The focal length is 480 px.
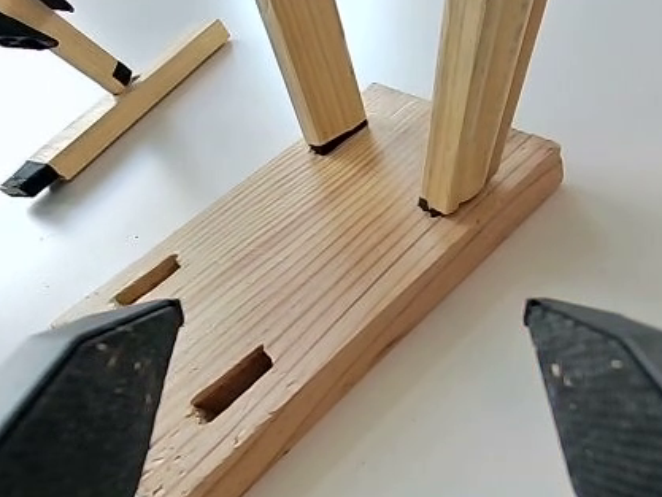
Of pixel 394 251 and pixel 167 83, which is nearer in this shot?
pixel 394 251

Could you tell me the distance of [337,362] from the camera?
0.611ft

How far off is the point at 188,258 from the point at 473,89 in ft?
0.520

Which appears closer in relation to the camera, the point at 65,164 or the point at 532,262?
the point at 532,262

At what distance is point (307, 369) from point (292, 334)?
0.019m

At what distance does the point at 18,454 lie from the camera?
60 mm

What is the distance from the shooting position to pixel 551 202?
0.229 metres

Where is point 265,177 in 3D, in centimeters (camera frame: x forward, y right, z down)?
(27.6, -3.6, -3.9)

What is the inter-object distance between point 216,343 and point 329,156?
12.1cm

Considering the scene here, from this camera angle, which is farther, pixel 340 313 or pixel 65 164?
pixel 65 164

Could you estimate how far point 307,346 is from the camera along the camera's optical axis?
0.192 metres

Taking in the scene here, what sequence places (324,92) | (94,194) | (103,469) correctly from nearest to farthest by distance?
(103,469) → (324,92) → (94,194)

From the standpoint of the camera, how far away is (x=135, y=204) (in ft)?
1.113

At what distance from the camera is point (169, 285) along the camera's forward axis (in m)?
0.242

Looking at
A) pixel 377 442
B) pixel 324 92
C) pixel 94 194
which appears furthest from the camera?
pixel 94 194

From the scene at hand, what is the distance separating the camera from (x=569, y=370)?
0.080 m

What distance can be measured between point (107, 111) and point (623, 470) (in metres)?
0.419

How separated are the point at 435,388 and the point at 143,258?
0.544ft

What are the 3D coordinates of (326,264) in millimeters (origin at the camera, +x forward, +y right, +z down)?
(218, -2, 7)

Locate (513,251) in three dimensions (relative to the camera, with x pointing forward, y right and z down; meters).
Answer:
(0.218, 0.085, 0.001)

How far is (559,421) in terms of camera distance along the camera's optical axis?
0.276 ft

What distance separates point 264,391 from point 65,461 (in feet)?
0.395

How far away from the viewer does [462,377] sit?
0.186 m
